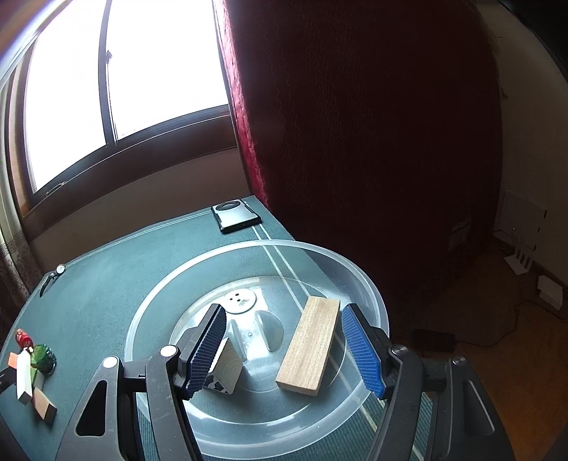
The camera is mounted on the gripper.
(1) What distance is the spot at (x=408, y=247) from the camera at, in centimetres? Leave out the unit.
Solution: 67.8
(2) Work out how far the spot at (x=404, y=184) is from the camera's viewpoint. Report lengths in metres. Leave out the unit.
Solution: 0.564
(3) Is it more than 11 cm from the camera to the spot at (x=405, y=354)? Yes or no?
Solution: No.
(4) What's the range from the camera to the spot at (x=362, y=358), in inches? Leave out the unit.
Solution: 3.3
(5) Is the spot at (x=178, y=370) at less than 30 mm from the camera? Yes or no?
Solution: No.
